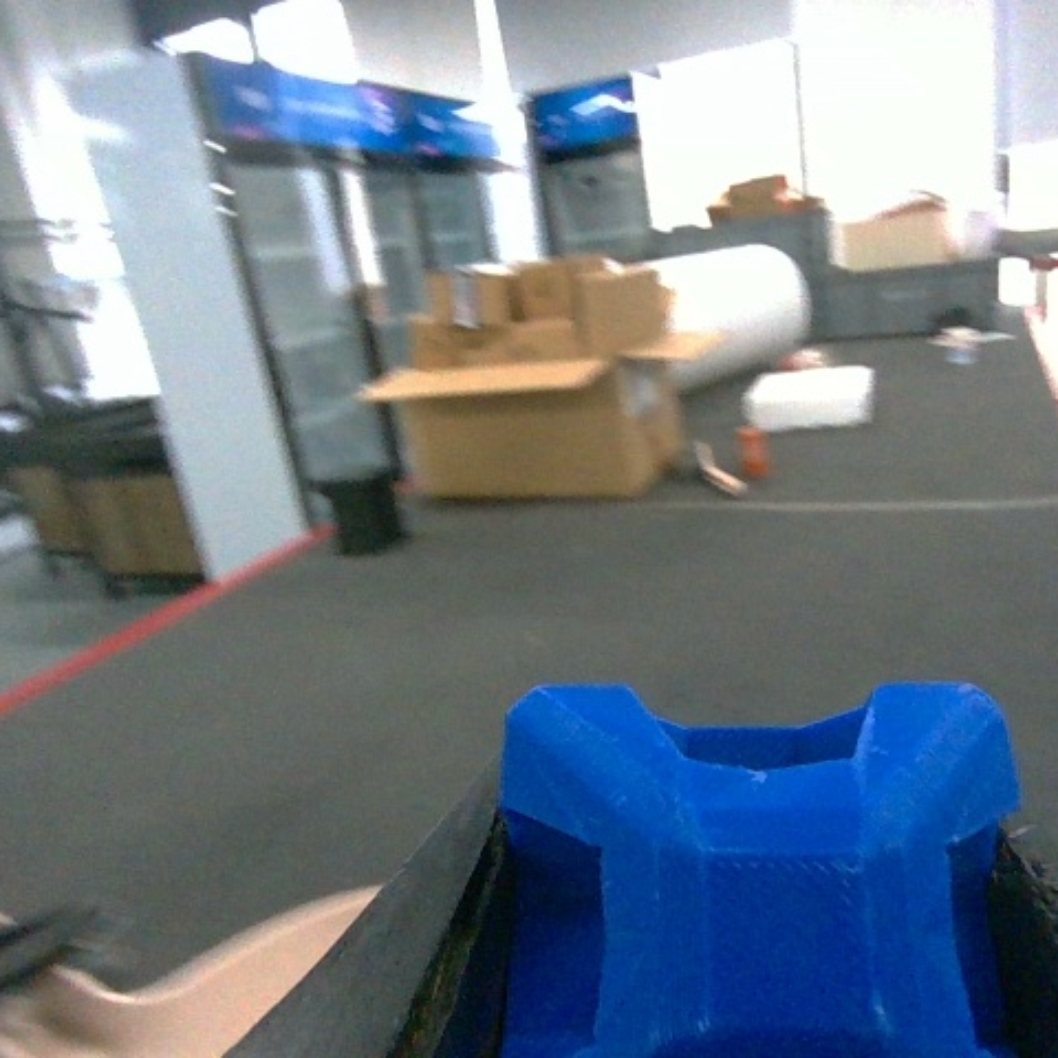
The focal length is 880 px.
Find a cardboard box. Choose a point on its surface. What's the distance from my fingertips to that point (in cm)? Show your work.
Where the fingertips would meet: at (720, 747), depth ≈ 10.1 cm
Cardboard box: at (618, 303), depth ≈ 149.8 cm
Forward = object depth - fingertip depth = 149.8 - 10.1 = 139.7 cm
Right of the fingertips ≈ -5.0 cm
Down from the fingertips ≈ -44.0 cm
Straight-line distance = sqrt(forward^2 + right^2 + down^2) = sqrt(139.7^2 + (-5.0)^2 + (-44.0)^2) = 146.6 cm
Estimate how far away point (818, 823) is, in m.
0.068
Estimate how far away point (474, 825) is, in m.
0.077
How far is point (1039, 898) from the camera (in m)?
0.070
